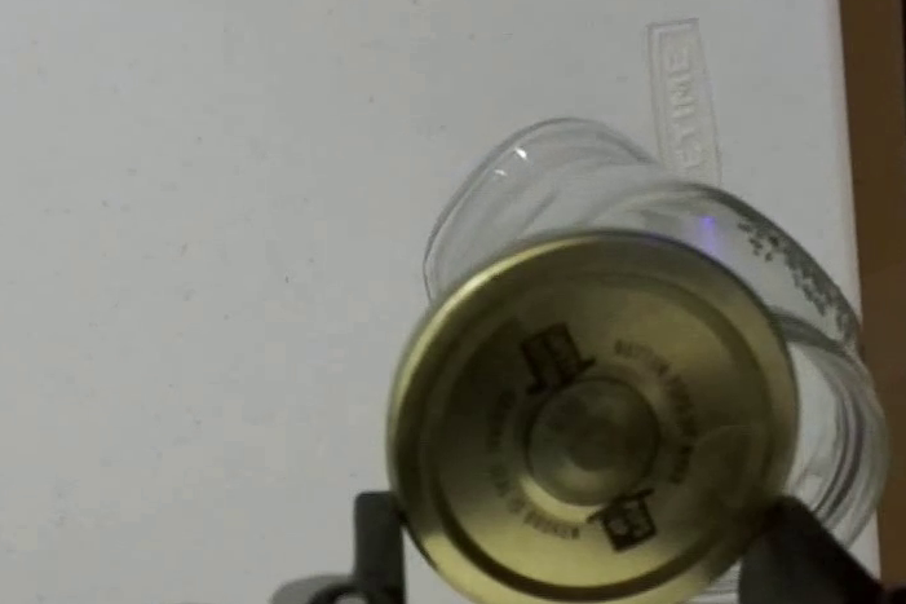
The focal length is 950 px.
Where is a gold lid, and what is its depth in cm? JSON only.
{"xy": [591, 424], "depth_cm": 15.2}
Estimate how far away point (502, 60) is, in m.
0.30
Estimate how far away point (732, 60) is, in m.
0.31
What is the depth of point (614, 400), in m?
0.15
